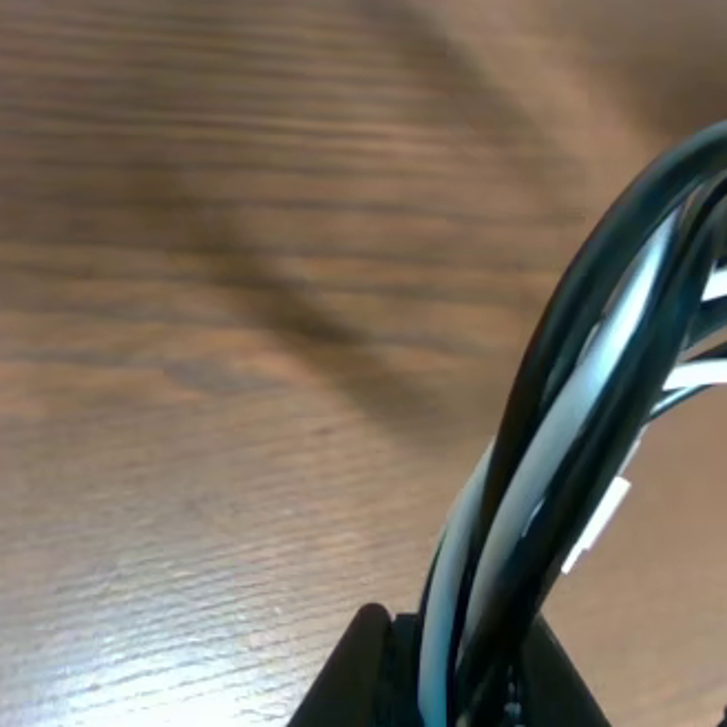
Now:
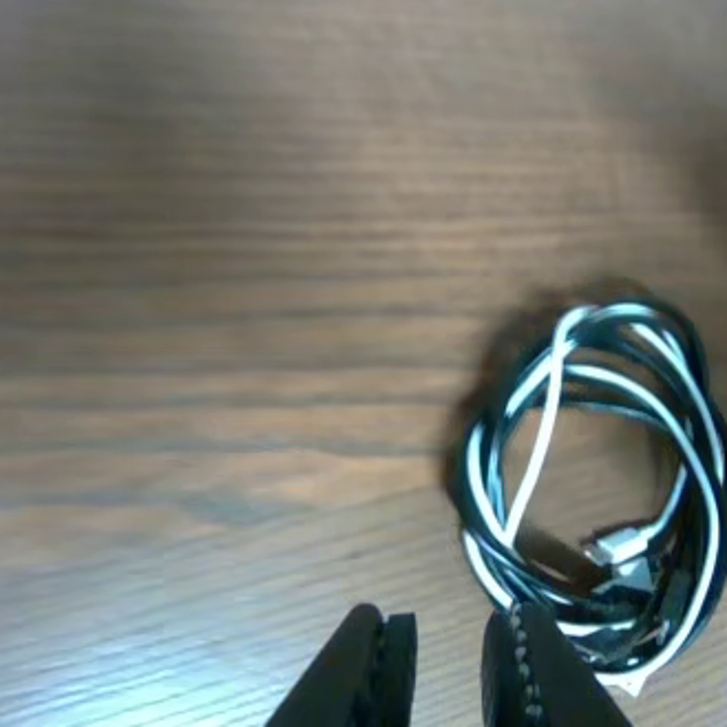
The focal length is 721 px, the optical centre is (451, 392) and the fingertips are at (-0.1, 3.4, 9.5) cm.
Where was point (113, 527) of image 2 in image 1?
[102, 386]
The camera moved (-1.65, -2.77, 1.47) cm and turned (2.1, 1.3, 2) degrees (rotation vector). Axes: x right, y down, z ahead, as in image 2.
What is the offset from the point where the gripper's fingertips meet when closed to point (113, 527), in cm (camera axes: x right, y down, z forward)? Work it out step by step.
Match in image 1: (102, 386)
Lens distortion: small
With the camera's turn undone = (102, 386) rotated by (-2.1, -1.3, -2) degrees = (82, 425)
Shift in y = 425 - 527 = -102 px
Pixels from centre = 425 - 392 = 33 px
Depth = (focal length * move down - pixels from centre * move ahead) / shift = (721 * (-2.77) - 33 * 1.47) / (-102) = (-1997.17 - 48.51) / (-102) = -2045.68 / (-102) = 20.1 cm
Right of the camera = (x - centre x) * depth / focal length = (113 - 451) * 20.1 / 721 = -9.4 cm
Down from the camera = (y - centre y) * depth / focal length = (527 - 392) * 20.1 / 721 = 3.8 cm
From the fingertips = (right, down, depth) - fingertips = (-9.4, 3.8, 20.1) - (-0.1, 3.4, 9.5) = (-9.3, 0.4, 10.6) cm
Would the fingertips close on that exact spot? no
